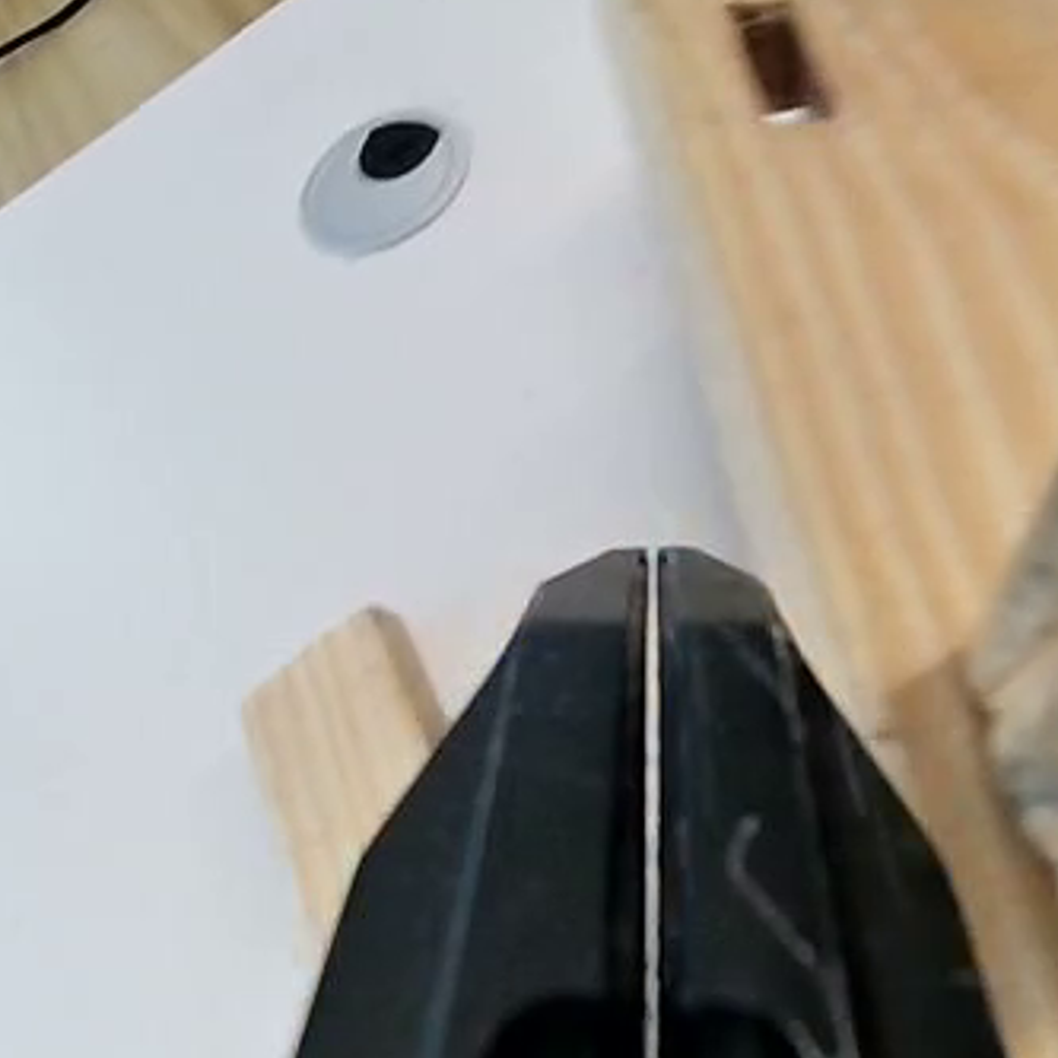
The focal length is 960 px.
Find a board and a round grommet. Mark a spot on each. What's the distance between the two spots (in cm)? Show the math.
Board: at (932, 125), depth ≈ 17.2 cm
Round grommet: at (382, 185), depth ≈ 29.8 cm
Offset across the image ≈ 13.3 cm
Depth offset = 29.8 - 17.2 = 12.6 cm
Straight-line distance = √(offset across the image² + depth offset²) = √(13.3² + 12.6²) = 18.3 cm
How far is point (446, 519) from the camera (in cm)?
23.3
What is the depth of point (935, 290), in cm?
15.3
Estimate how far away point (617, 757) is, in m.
0.07
